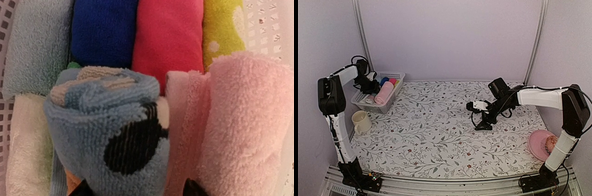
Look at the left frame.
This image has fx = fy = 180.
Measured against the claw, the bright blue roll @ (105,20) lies left.
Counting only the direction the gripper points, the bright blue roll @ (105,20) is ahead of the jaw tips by 6.7 cm.
